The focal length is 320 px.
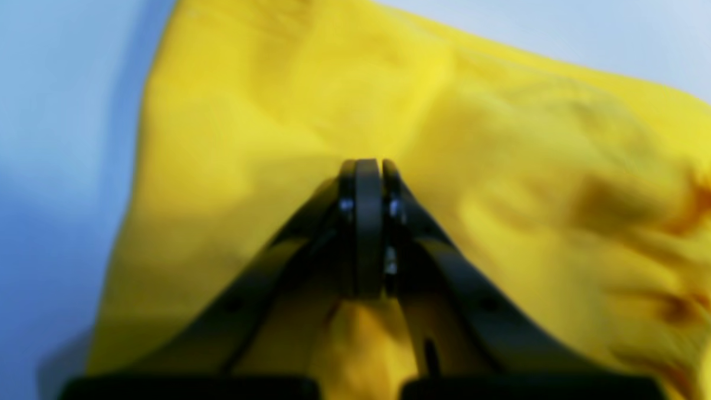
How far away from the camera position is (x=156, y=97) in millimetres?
114

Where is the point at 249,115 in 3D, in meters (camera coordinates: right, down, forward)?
(-0.040, -0.032, 0.123)

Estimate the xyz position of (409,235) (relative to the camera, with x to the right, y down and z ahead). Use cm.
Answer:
(1.4, 0.9, 8.3)

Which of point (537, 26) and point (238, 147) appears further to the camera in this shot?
point (537, 26)

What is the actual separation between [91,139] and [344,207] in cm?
9.4

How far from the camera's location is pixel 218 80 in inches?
4.77

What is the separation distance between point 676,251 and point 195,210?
208mm

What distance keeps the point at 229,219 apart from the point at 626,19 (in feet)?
0.793

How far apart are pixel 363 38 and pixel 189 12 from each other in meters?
0.067

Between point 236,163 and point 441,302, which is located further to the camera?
point 236,163

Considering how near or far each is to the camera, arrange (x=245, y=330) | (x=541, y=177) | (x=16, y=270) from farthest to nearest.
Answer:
(x=541, y=177) > (x=16, y=270) > (x=245, y=330)

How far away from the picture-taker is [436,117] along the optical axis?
0.467ft

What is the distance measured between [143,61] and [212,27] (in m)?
0.028

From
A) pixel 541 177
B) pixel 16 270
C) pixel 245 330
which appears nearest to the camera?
pixel 245 330

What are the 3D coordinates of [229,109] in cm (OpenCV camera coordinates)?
(-4.7, -3.4, 12.1)

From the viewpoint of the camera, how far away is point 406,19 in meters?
0.145

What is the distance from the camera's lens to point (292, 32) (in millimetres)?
130

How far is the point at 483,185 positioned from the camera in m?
0.137

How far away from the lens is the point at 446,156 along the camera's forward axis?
5.41 inches

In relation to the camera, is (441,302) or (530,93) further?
(530,93)

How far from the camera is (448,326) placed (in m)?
0.067

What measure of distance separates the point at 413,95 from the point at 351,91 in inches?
1.10

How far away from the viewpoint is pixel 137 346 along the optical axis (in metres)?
0.102
